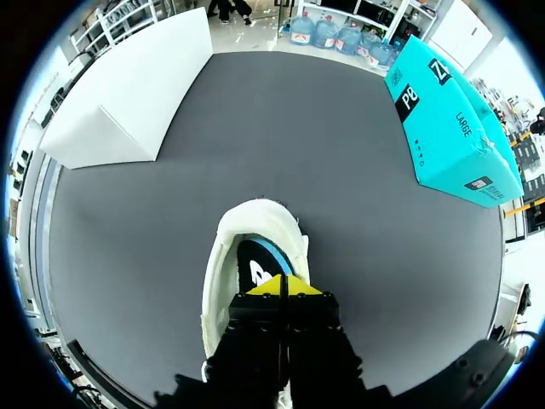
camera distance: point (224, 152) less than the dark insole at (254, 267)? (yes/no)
no
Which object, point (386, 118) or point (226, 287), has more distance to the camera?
point (386, 118)
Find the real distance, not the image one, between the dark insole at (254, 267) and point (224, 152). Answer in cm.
roughly 16.3 cm
